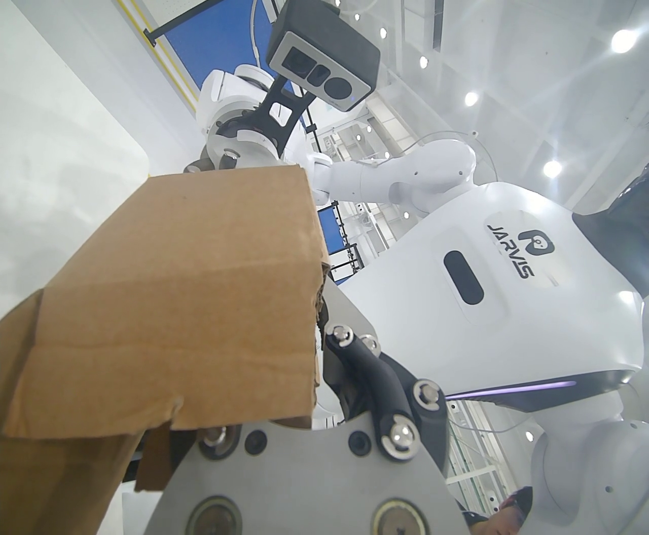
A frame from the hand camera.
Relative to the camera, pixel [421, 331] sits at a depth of 1 ft.
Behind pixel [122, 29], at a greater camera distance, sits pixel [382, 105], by 13 ft.
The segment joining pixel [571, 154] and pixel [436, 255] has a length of 16 ft.
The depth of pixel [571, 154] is 10 ft.
